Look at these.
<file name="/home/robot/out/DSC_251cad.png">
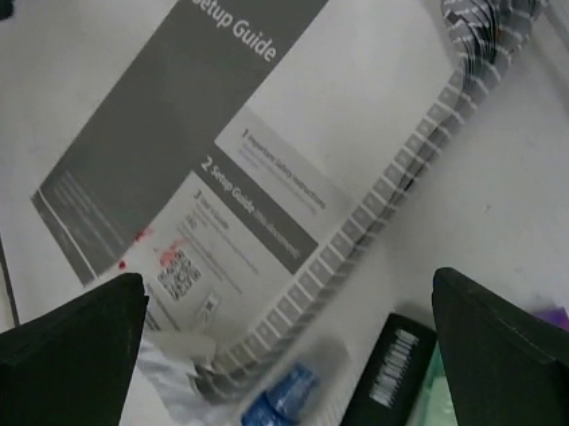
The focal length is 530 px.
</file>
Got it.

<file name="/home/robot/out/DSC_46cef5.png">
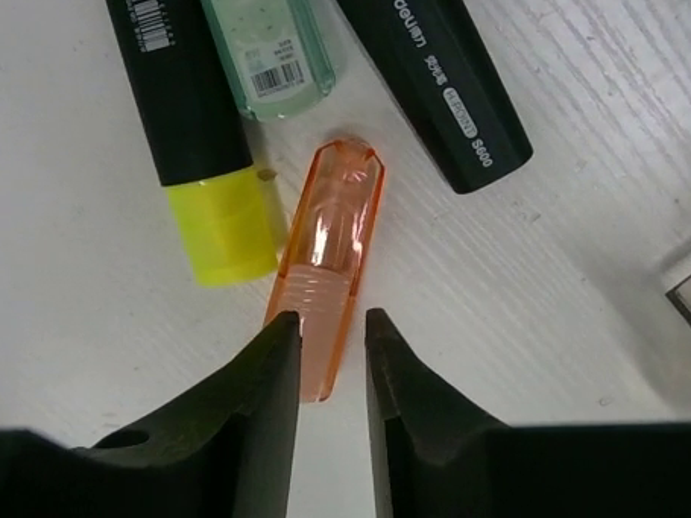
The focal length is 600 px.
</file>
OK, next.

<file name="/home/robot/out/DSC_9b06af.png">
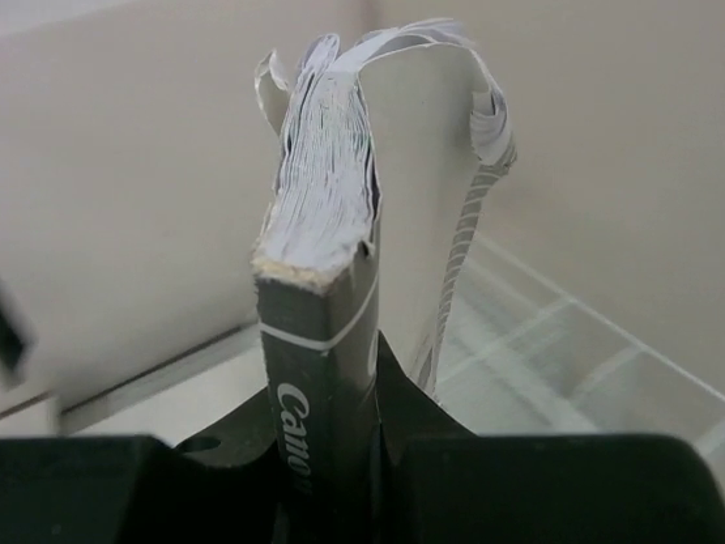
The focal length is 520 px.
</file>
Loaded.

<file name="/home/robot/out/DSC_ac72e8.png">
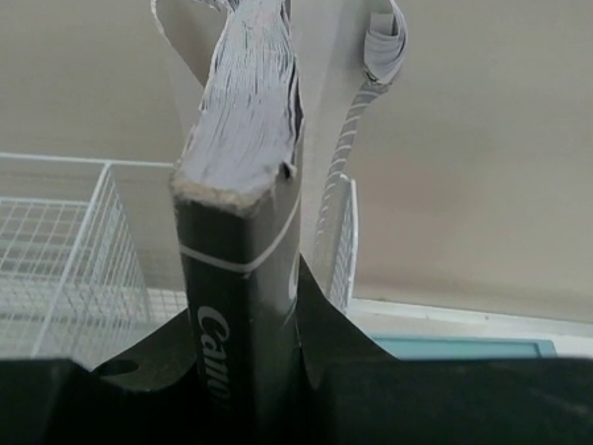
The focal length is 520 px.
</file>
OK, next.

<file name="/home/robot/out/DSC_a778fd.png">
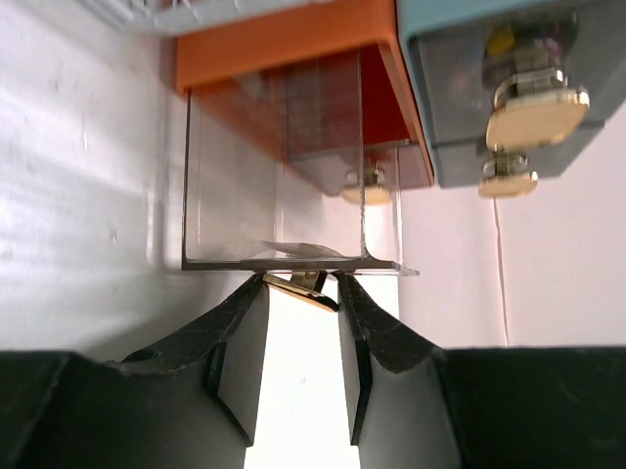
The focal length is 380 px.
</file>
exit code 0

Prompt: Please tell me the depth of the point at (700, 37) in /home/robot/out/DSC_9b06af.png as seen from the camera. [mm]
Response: 387

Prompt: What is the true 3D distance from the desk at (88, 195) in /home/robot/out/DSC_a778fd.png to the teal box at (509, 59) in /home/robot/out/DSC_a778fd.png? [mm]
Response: 123

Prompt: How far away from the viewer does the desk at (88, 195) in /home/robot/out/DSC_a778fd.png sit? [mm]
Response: 98

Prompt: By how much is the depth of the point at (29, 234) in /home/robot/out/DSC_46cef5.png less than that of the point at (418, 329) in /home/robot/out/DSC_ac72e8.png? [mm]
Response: 401

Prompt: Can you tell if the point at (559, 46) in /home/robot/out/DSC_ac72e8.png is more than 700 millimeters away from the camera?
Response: no

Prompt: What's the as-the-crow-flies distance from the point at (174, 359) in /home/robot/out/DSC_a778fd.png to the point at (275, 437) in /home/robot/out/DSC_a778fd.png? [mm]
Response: 135

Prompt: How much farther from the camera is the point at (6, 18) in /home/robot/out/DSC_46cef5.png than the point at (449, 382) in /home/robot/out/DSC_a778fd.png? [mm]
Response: 138

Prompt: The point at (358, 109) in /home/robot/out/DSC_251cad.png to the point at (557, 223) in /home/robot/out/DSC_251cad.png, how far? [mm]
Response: 101

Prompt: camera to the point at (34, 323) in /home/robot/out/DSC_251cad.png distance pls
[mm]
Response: 107

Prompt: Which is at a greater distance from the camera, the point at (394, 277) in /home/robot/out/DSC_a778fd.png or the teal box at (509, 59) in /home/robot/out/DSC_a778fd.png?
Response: point at (394, 277) in /home/robot/out/DSC_a778fd.png

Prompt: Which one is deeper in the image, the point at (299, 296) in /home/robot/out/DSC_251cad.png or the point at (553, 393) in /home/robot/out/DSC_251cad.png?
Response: point at (299, 296) in /home/robot/out/DSC_251cad.png

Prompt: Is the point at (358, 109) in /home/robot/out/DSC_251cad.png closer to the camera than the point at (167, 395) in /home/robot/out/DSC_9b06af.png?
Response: yes

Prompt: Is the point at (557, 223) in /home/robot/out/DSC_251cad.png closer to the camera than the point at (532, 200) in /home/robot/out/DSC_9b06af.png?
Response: yes

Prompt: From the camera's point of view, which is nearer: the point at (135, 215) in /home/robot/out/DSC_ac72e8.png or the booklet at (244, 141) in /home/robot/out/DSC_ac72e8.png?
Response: booklet at (244, 141) in /home/robot/out/DSC_ac72e8.png

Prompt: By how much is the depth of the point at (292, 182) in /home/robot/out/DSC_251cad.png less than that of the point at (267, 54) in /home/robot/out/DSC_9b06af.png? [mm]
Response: 539

